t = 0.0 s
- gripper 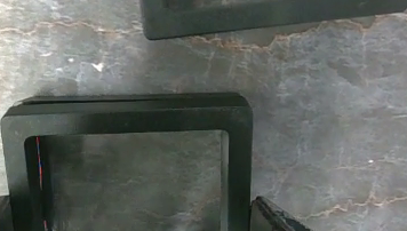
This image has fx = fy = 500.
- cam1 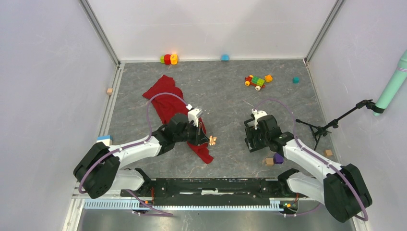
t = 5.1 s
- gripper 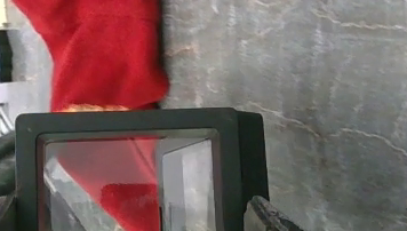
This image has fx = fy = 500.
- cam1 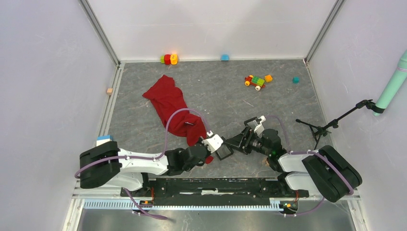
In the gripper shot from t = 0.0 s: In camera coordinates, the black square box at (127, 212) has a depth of 16 centimetres.
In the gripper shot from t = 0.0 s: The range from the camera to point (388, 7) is 14 centimetres.
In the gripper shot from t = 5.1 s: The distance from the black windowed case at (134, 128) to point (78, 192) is 3 centimetres.
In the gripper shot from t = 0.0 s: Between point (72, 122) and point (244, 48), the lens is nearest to point (72, 122).
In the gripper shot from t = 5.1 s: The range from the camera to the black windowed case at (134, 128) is 14 centimetres.
